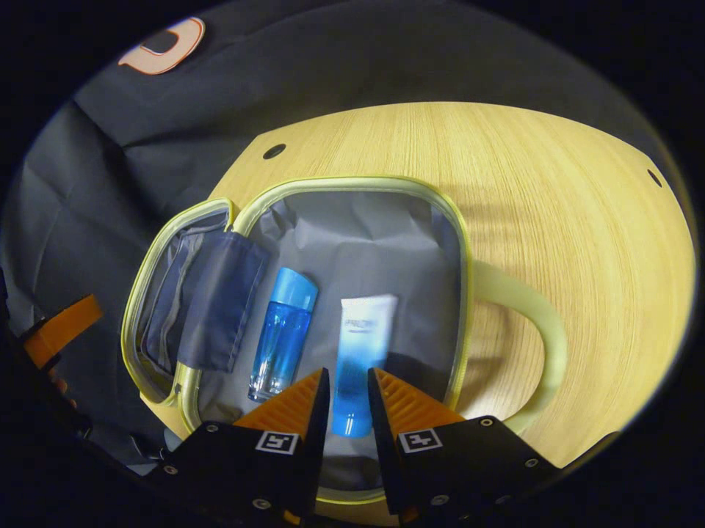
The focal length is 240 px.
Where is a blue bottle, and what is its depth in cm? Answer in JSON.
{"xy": [296, 290], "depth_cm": 20.3}
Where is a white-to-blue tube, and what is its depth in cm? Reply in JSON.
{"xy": [367, 310], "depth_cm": 18.0}
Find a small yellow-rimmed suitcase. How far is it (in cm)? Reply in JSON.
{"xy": [367, 232], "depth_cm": 22.9}
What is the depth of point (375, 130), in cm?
32.9
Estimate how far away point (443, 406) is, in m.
0.085
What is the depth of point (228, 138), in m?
0.455
